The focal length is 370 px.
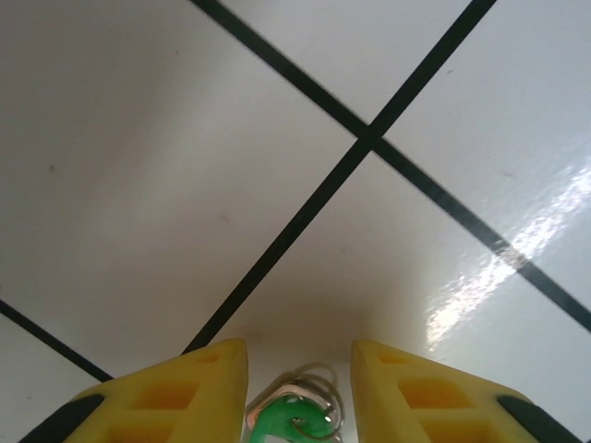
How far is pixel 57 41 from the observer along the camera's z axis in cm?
8.4

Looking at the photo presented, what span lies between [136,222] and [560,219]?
0.103 metres

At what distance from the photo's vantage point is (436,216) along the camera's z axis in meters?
0.087

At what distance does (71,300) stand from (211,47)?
0.078m

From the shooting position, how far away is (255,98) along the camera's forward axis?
84mm

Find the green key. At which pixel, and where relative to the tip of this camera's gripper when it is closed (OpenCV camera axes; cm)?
(294, 420), offset (-0.1, 2.1, 0.8)

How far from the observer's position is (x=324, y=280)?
3.68 inches

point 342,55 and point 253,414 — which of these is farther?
point 253,414

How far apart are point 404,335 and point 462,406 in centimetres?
3.2

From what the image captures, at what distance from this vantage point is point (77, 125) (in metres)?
0.089

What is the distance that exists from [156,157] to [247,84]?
0.029 metres

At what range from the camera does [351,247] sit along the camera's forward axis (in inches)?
3.57

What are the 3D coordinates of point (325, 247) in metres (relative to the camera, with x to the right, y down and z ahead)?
(0.008, 0.006, 0.091)

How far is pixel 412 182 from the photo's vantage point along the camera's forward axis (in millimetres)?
85

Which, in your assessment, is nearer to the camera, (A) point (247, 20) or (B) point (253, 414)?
(A) point (247, 20)

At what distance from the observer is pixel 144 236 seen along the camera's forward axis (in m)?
0.095

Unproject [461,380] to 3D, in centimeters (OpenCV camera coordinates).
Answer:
(3.2, 3.0, 6.9)
